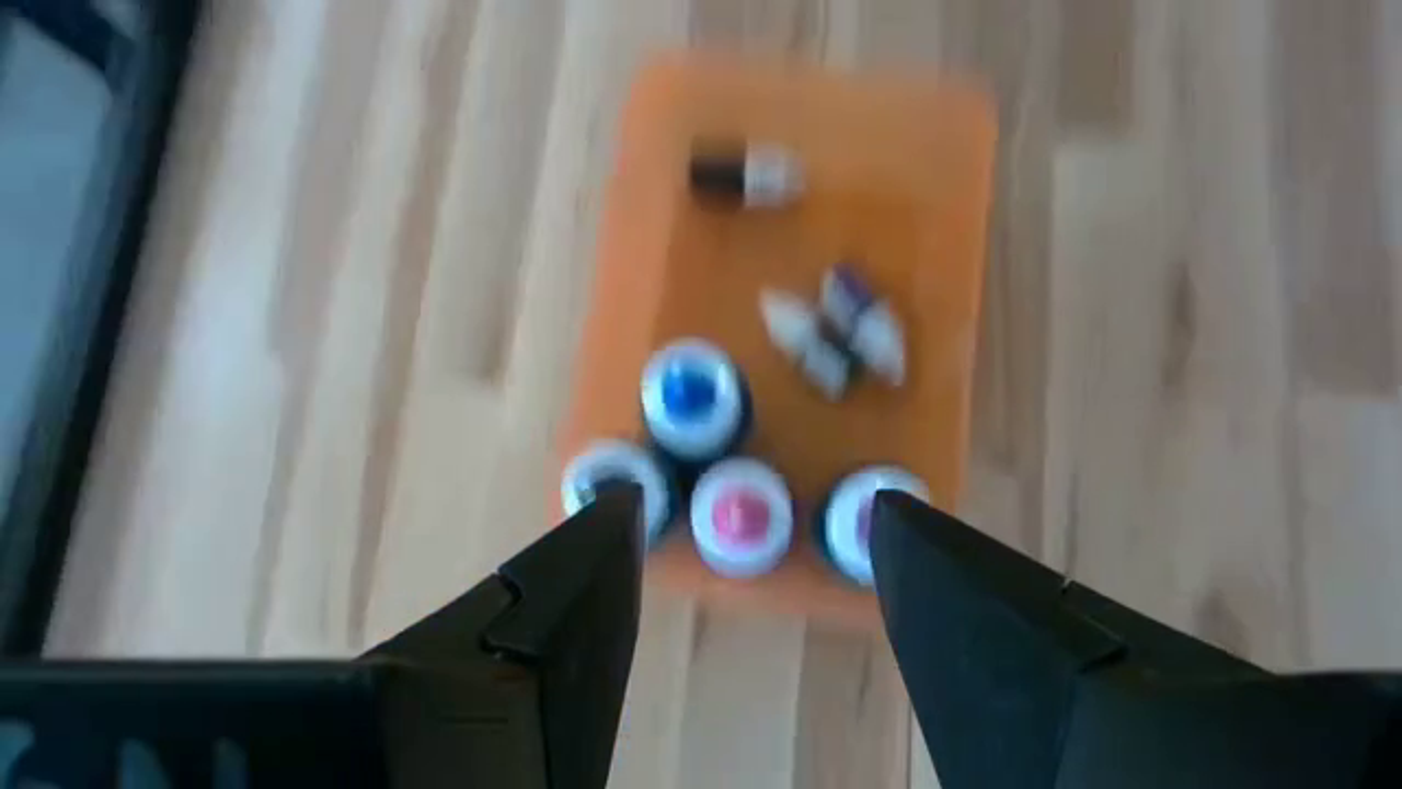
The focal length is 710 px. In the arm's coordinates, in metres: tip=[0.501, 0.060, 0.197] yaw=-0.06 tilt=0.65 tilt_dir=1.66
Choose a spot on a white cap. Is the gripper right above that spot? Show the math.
White cap: pixel (741, 505)
Going straight down, the gripper lands at: (779, 561)
Error right in the picture ≈ -0.009 m
Error up in the picture ≈ 0.013 m
Picture right, in the arm's axes = (cos(yaw), sin(yaw)) = (cos(-0.06), sin(-0.06)) = (0.998, -0.060)
Picture up, in the arm's axes = (-sin(yaw), cos(yaw)) = (0.060, 0.998)
Move = error right × picture right + error up × picture up = -0.009 × (0.998, -0.060) + 0.013 × (0.060, 0.998) = (-0.008, 0.014) m
New position = tip + move = (0.501, 0.060) + (-0.008, 0.014) = (0.493, 0.074) m
Distance to move = √((-0.008)² + 0.014²) = 0.016 m
Lined up (within 0.02 m)? 0.016 < 0.02, so yes
